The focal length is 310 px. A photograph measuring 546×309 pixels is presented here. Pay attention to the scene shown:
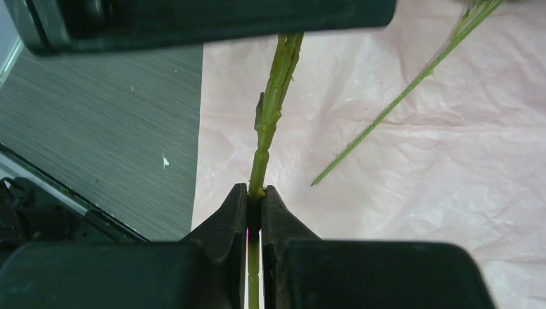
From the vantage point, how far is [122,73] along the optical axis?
0.430 m

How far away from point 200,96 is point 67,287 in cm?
38.4

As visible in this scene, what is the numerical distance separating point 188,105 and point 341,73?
0.661 ft

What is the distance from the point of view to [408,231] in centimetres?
34.0

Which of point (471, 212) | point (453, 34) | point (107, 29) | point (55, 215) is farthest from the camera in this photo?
point (55, 215)

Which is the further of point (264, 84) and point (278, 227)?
point (264, 84)

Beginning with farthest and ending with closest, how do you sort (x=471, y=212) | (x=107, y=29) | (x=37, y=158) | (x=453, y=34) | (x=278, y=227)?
(x=37, y=158), (x=453, y=34), (x=471, y=212), (x=278, y=227), (x=107, y=29)

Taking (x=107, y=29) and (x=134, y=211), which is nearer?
(x=107, y=29)

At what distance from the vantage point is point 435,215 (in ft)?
1.106

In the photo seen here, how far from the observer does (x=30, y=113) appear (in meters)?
0.448

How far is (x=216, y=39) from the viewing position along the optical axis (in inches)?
2.94

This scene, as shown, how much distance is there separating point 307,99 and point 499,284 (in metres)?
0.279

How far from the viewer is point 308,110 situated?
14.34 inches

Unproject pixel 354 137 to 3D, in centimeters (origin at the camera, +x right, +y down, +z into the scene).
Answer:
(9.5, -2.0, 36.0)

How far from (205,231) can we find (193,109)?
0.339m

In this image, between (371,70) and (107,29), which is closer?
(107,29)

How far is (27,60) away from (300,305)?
1.993 feet

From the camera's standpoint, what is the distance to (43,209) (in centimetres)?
38.8

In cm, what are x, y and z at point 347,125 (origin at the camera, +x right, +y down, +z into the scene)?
(8.7, -3.4, 36.2)

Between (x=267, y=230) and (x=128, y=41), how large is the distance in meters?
0.061

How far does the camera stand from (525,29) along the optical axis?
34.7 cm

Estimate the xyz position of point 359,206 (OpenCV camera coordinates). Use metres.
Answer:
(0.099, 0.059, 0.351)

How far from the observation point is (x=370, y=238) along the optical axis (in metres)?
0.345
